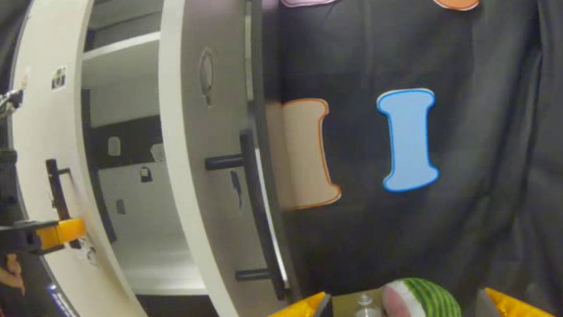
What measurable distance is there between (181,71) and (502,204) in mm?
912

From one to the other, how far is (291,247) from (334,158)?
1.192 ft

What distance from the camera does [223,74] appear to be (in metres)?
0.287

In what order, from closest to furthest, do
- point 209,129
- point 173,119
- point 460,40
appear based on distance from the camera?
1. point 173,119
2. point 209,129
3. point 460,40

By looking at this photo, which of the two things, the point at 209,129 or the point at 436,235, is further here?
the point at 436,235

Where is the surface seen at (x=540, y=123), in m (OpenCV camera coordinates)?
(0.687, -0.121, 0.637)

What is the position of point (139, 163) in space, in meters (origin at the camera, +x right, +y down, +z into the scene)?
(-0.362, 0.010, 0.734)

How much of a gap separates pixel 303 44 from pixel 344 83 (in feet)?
0.537

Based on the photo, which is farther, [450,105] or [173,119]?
[450,105]

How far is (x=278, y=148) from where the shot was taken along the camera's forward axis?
0.543m

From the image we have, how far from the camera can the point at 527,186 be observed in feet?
2.285

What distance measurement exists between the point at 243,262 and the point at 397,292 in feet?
1.959

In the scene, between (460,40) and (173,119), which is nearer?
(173,119)

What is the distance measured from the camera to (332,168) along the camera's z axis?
810 millimetres

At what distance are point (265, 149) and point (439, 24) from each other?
0.642 meters

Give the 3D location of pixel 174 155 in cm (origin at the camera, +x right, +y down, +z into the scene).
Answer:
(-6.8, -0.2, 19.0)

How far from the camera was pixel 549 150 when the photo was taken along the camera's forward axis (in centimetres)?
60.5

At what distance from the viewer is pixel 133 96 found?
2.325 ft

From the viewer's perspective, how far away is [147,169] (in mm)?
735

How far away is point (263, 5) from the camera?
43.0 cm

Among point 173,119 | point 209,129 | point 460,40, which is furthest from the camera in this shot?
point 460,40

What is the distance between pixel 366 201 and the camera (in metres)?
0.814

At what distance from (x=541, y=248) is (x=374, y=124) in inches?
26.44
